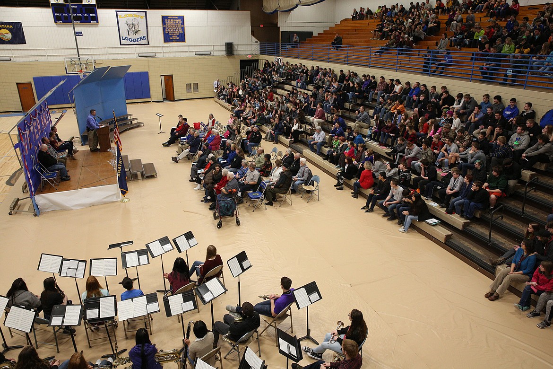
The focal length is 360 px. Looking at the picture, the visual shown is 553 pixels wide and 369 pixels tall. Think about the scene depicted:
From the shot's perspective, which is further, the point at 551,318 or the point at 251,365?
the point at 551,318

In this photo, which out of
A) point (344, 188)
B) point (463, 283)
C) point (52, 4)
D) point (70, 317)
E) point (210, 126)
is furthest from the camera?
point (52, 4)

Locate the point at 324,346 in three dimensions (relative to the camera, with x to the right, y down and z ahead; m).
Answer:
(0.70, 2.39, 5.38)

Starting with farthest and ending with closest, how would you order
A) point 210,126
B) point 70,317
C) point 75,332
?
1. point 210,126
2. point 75,332
3. point 70,317

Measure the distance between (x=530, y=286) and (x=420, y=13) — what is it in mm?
17222

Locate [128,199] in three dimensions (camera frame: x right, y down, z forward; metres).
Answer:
(-4.45, 0.45, 10.89)

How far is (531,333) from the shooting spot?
584 centimetres

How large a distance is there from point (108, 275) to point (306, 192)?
6774 millimetres

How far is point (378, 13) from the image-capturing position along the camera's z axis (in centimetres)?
2338

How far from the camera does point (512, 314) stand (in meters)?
6.27

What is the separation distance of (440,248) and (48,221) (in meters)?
9.94

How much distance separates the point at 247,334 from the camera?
521 centimetres

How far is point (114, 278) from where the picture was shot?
24.4 ft

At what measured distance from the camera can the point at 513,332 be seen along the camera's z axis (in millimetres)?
5883

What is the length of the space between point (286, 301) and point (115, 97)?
17220 mm

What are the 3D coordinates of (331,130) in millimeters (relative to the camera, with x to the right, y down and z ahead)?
(2191, -2172, 14562)

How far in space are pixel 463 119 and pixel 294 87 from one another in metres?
11.5

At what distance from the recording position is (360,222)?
31.2 feet

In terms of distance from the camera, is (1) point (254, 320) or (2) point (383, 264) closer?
(1) point (254, 320)

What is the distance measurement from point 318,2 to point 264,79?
6.41 m

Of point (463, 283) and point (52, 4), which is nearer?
point (463, 283)

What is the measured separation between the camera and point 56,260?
5.93m

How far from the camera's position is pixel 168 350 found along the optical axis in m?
5.46
